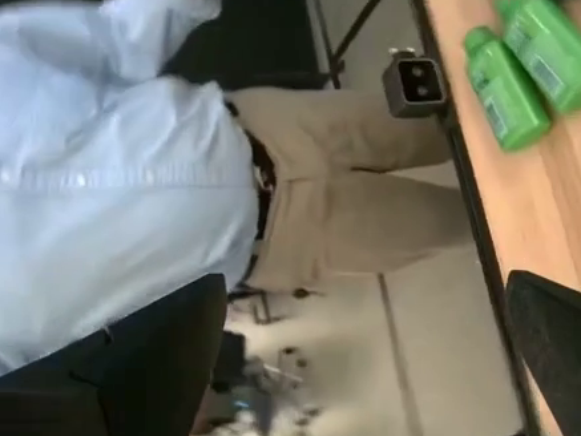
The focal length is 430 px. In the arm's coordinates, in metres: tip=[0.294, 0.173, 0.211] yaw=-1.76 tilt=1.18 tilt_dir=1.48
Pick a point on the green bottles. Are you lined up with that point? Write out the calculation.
Green bottles: pixel (537, 57)
Where the gripper would land, going straight down: right of the picture
Gap right in the picture ≈ -0.141 m
Gap up in the picture ≈ 0.038 m
Picture right, in the arm's axes = (cos(yaw), sin(yaw)) = (cos(-1.76), sin(-1.76)) = (-0.188, -0.982)
Picture up, in the arm's axes = (-sin(yaw), cos(yaw)) = (0.982, -0.188)
Move = gap right × picture right + gap up × picture up = -0.141 × (-0.188, -0.982) + 0.038 × (0.982, -0.188) = (0.064, 0.131) m
New position = tip + move = (0.294, 0.173) + (0.064, 0.131) = (0.358, 0.304) m
Length of the move = √(0.064² + 0.131²) = 0.146 m
Lined up (within 0.02 m)? 0.146 ≥ 0.02, so no
